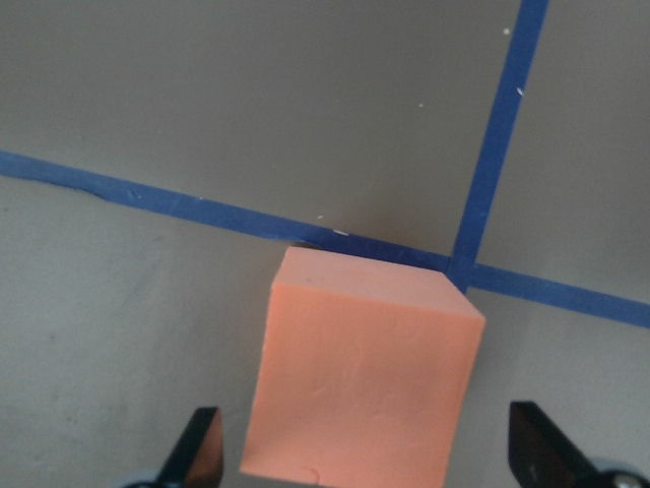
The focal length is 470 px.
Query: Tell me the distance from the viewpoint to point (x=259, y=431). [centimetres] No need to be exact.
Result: ~14 cm.
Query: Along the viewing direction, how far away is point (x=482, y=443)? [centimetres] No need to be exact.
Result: ~20 cm.
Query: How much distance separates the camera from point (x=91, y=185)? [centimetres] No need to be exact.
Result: ~19 cm.
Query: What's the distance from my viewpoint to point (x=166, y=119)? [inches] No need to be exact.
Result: ~7 in.
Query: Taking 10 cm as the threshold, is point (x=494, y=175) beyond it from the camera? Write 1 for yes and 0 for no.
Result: 1
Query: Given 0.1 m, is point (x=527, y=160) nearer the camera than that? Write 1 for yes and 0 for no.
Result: 0
